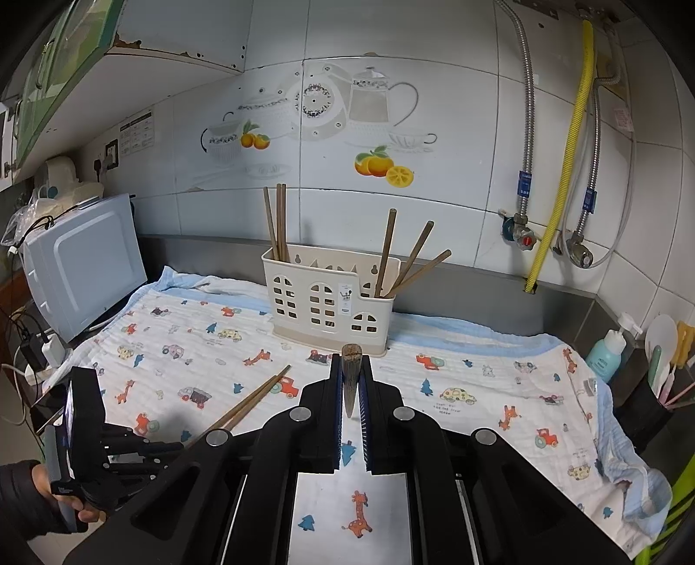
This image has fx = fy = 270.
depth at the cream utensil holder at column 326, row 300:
0.373m
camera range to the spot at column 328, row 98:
0.360m
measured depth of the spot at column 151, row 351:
0.376m
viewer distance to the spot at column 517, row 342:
0.442m
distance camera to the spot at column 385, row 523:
0.193m
